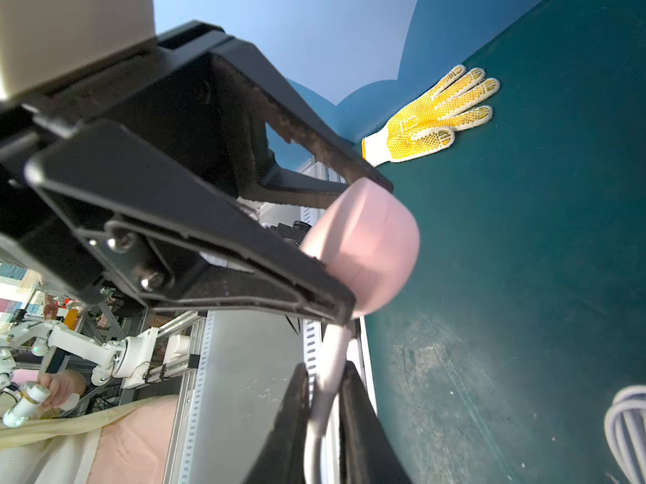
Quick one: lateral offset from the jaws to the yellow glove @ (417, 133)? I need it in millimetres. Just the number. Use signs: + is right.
156
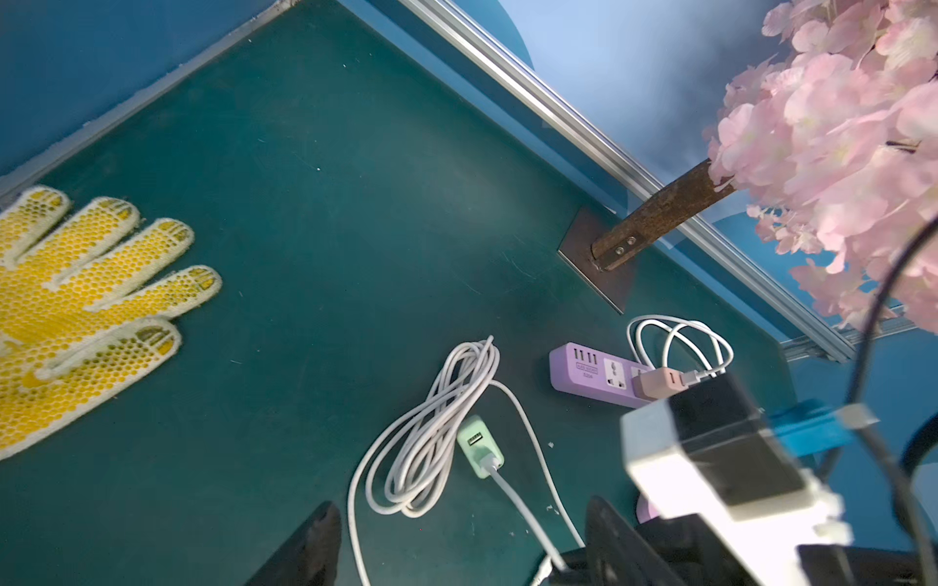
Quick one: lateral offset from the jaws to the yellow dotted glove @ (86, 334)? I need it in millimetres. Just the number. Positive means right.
-241
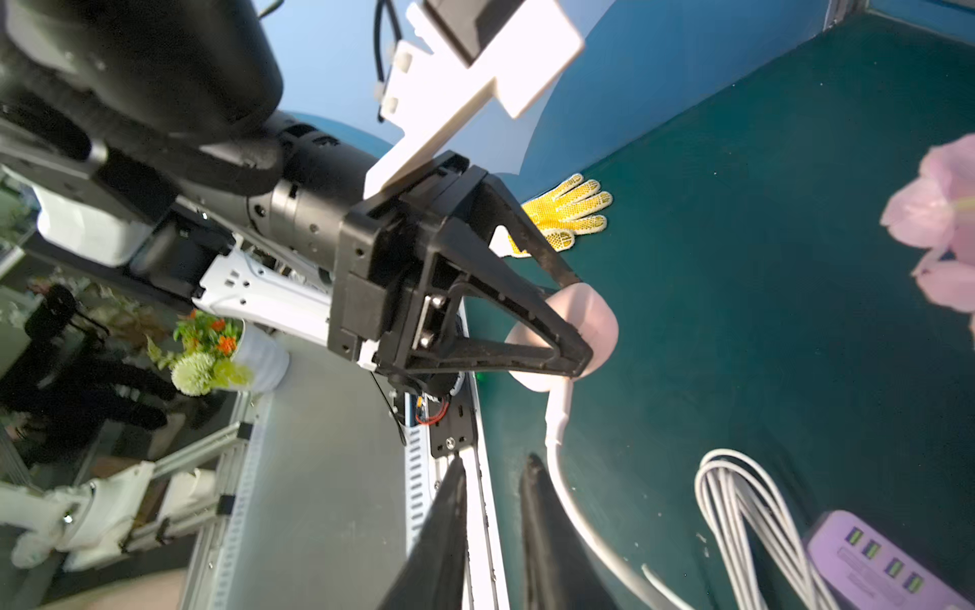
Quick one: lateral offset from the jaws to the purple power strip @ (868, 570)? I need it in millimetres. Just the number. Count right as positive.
267
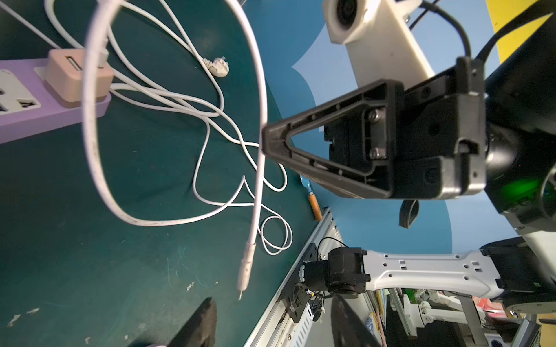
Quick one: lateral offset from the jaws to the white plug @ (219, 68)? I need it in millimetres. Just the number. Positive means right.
-116
